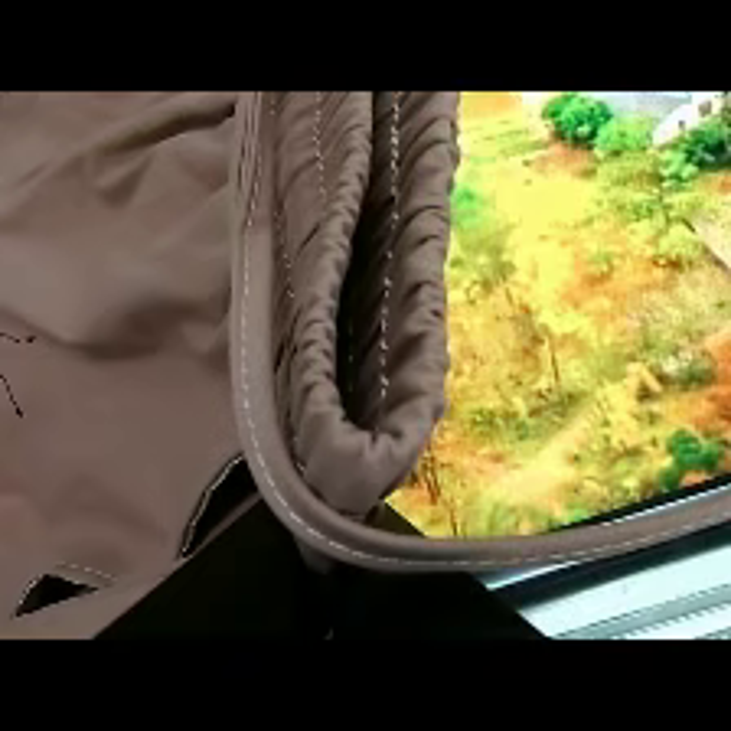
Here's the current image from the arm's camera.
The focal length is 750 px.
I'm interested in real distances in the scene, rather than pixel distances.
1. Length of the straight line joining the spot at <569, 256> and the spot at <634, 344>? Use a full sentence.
The distance separating the spot at <569, 256> and the spot at <634, 344> is roughly 4.4 cm.
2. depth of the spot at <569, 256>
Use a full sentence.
The spot at <569, 256> appears at a camera distance of 29.7 cm.
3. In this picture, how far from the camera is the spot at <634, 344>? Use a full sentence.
The spot at <634, 344> has a depth from the camera of 29.7 cm.
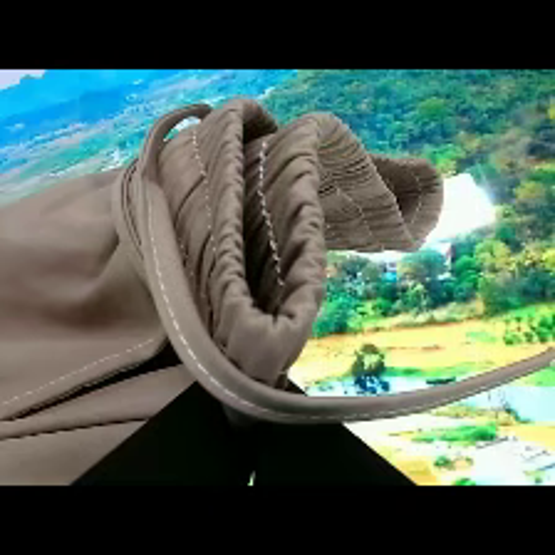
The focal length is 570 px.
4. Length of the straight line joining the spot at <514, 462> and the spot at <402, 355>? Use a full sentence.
The distance separating the spot at <514, 462> and the spot at <402, 355> is roughly 11.4 cm.
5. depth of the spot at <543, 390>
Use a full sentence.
The spot at <543, 390> appears at a camera distance of 44.4 cm.
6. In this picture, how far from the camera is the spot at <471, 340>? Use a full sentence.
The spot at <471, 340> has a depth from the camera of 46.2 cm.
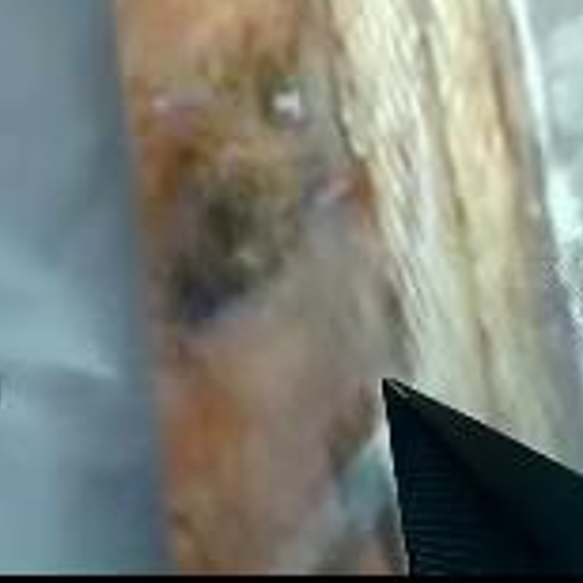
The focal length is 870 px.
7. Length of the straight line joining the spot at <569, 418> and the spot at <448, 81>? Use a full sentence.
The distance separating the spot at <569, 418> and the spot at <448, 81> is roughly 6.4 cm.
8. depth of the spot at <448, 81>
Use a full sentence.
The spot at <448, 81> appears at a camera distance of 15.5 cm.
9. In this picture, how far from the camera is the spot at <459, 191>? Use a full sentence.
The spot at <459, 191> has a depth from the camera of 16.0 cm.
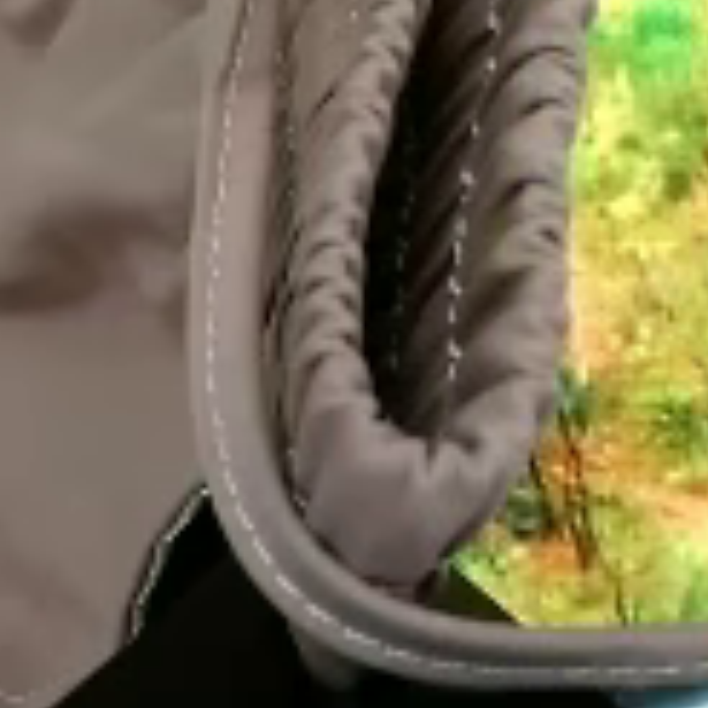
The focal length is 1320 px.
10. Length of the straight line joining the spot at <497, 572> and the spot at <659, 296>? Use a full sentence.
The distance separating the spot at <497, 572> and the spot at <659, 296> is roughly 7.6 cm.
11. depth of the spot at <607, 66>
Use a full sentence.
The spot at <607, 66> appears at a camera distance of 30.5 cm.
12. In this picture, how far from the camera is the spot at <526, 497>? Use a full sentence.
The spot at <526, 497> has a depth from the camera of 31.4 cm.
